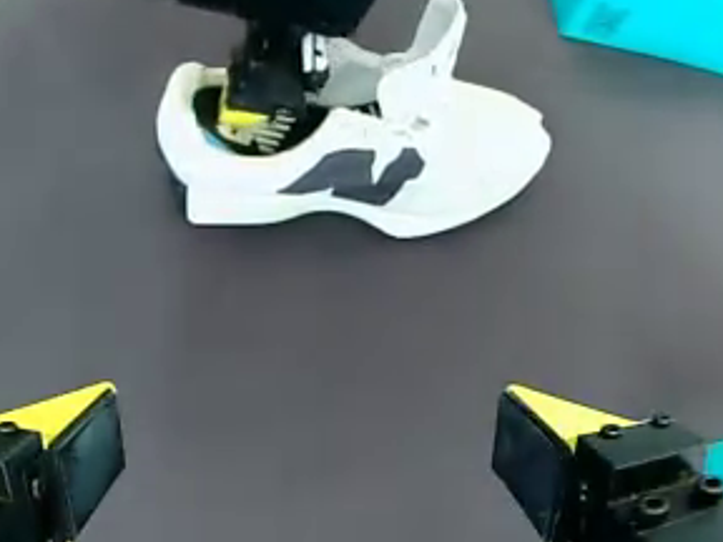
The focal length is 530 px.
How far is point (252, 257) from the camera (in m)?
0.387
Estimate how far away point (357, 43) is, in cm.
47.2
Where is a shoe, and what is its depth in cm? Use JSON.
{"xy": [417, 151], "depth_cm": 34.4}
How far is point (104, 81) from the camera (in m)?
0.451
